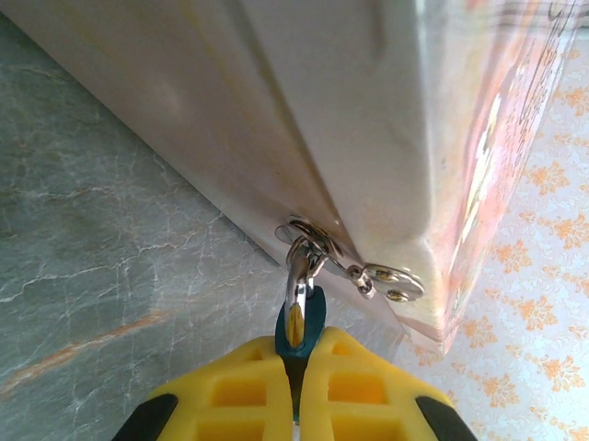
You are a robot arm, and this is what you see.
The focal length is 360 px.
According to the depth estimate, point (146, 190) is 12 centimetres from the camera.
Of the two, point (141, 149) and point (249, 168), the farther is point (141, 149).
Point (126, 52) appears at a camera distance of 7 centimetres.
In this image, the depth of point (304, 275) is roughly 9 centimetres.
